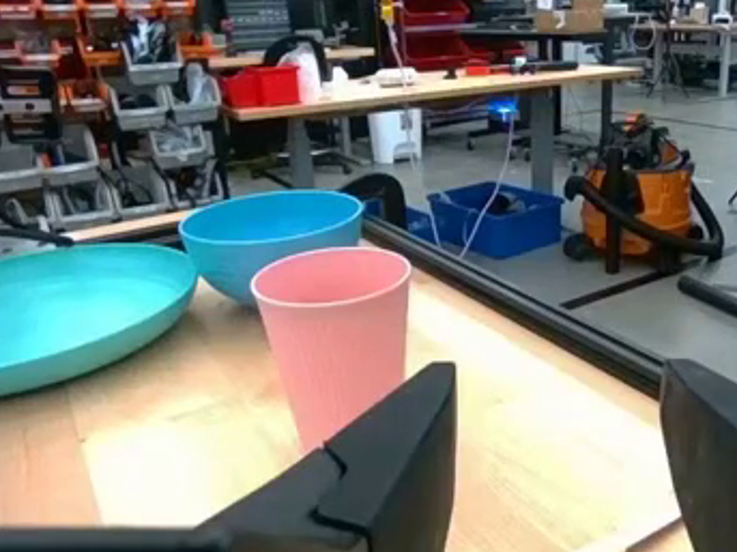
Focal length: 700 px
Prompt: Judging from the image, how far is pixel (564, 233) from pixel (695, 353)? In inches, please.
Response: 42.2 inches

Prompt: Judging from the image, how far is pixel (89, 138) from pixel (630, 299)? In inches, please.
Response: 72.4 inches

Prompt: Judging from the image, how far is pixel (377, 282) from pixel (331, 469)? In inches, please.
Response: 13.3 inches

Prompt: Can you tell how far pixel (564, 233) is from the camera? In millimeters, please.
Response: 2970 millimeters

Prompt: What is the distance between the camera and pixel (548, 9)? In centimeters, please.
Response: 337.9 centimeters

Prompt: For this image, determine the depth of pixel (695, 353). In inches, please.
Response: 78.6 inches

